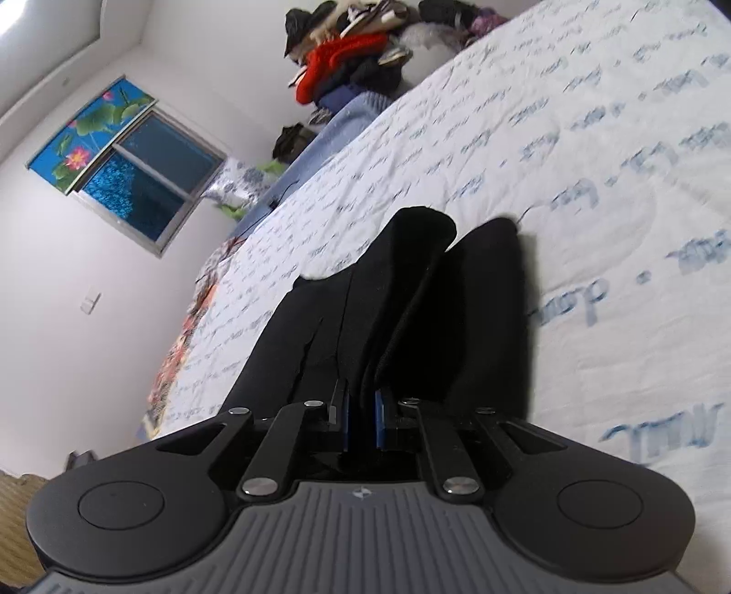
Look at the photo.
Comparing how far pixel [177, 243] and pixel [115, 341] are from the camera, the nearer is pixel [115, 341].
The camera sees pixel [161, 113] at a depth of 2.5 m.
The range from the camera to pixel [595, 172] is 0.2 m.
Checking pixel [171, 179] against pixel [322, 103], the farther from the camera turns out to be pixel [171, 179].
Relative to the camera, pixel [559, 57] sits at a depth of 0.3 m.
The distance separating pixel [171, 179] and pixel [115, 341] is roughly 1.5 m.
